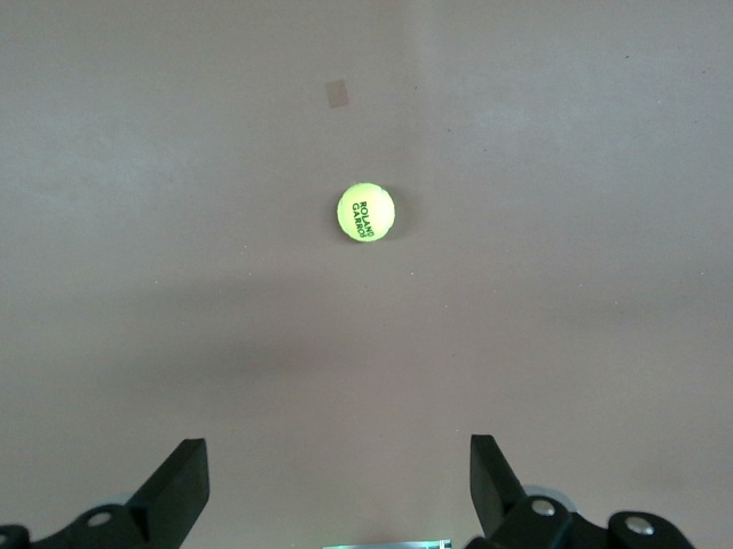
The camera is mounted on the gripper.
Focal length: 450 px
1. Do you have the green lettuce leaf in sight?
No
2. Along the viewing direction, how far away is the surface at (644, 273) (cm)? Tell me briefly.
57.0 cm from the camera.
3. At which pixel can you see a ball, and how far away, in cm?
(367, 215), 51.3 cm
